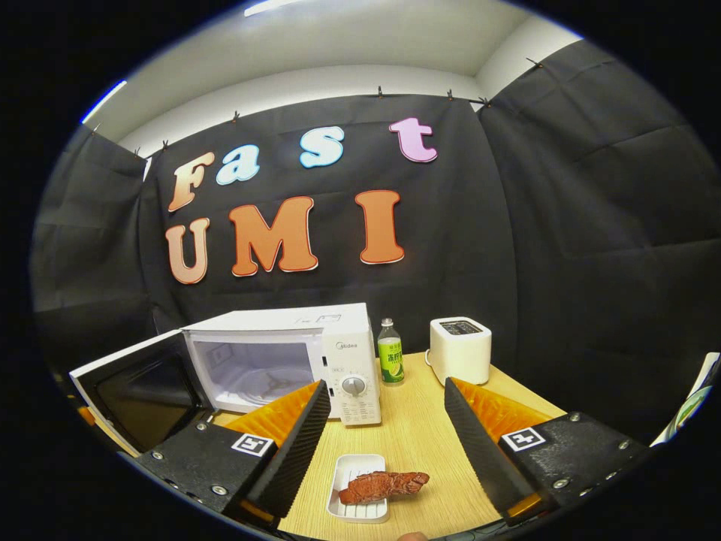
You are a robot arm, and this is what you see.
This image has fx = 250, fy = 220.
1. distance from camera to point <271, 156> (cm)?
88.6
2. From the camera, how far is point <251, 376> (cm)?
58.2
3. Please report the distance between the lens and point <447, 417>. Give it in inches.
15.1
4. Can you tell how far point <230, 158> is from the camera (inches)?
34.3
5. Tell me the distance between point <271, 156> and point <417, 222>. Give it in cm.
70.5
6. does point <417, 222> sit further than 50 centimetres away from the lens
Yes.
